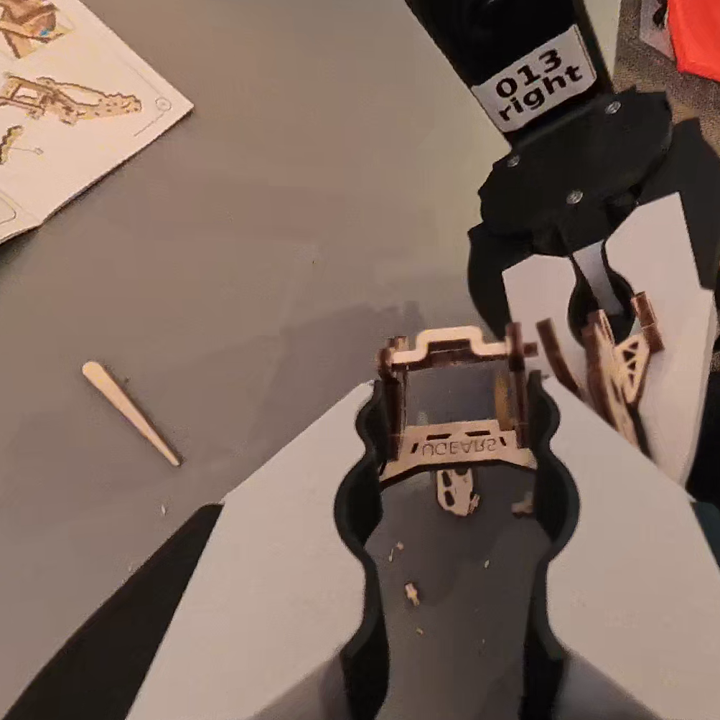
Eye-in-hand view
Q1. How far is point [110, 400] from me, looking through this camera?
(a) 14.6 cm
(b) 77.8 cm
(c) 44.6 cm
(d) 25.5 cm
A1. d

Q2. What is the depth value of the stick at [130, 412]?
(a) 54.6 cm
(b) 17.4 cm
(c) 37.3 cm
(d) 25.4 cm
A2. d

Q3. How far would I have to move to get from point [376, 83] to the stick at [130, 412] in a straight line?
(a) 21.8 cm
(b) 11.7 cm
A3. a

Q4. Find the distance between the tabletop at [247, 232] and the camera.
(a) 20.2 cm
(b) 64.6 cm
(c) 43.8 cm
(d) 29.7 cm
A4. d

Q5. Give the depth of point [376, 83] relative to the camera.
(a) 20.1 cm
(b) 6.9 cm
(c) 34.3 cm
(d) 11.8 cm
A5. c

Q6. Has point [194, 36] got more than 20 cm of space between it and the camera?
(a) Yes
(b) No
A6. a

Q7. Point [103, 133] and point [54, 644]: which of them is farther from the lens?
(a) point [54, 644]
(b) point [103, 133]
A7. b

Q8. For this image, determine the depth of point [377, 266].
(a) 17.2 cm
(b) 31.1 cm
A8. b

